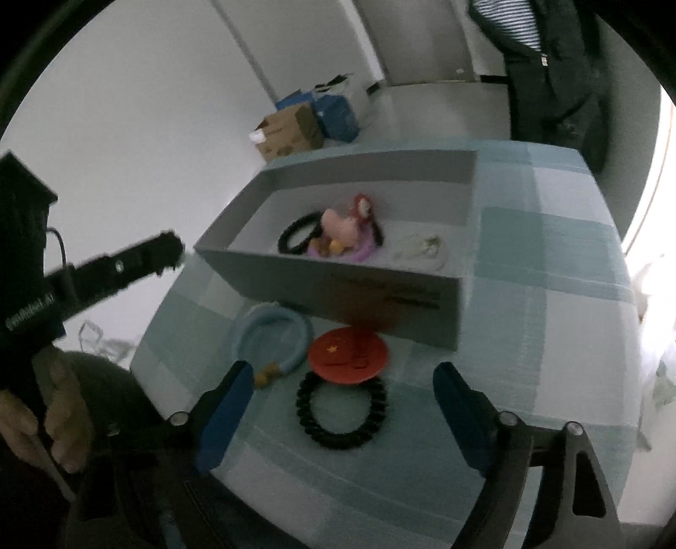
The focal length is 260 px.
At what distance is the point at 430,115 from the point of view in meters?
1.22

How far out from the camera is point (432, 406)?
0.378ft

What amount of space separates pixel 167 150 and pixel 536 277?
115.2 centimetres

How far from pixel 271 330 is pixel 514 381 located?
0.513ft

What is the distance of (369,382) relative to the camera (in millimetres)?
129

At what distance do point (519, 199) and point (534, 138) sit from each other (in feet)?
1.02

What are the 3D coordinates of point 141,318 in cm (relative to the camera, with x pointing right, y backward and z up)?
(-81.1, -80.8, -10.1)

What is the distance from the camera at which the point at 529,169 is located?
0.586 ft

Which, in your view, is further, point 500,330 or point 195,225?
point 195,225

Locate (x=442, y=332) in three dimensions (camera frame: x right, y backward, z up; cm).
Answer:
(4.5, -11.4, -1.8)

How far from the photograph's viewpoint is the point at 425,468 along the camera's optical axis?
3.87 inches

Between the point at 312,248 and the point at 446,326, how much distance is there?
116 millimetres

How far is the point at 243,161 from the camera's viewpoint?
1036 mm

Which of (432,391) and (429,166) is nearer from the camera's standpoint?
(432,391)

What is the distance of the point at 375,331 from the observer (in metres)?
0.15

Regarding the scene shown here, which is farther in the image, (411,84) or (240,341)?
(411,84)

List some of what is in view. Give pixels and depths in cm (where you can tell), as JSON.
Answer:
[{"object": "red disc", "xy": [349, 355], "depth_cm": 13.8}, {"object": "pale blue ring", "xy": [275, 338]}]

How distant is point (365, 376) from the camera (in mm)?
126
